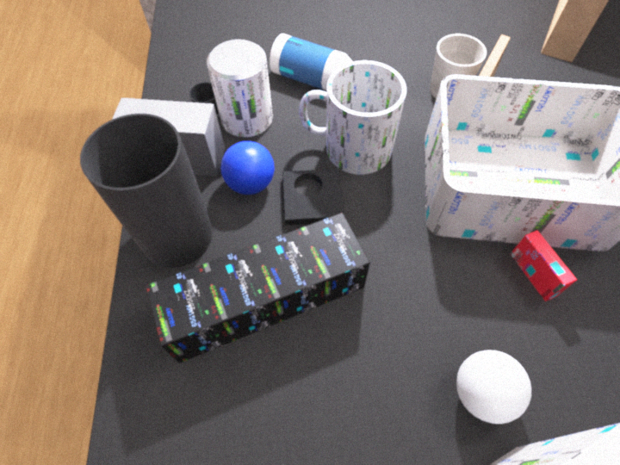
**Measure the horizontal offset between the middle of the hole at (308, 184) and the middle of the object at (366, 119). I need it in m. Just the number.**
0.100

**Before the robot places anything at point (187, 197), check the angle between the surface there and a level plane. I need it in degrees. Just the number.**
89

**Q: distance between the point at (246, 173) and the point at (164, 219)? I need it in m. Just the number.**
0.128

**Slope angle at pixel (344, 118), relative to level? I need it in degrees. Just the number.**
90

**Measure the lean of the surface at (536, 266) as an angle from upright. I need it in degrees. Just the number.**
0

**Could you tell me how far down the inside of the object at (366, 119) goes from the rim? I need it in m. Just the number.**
0.107

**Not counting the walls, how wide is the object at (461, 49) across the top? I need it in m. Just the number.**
0.062

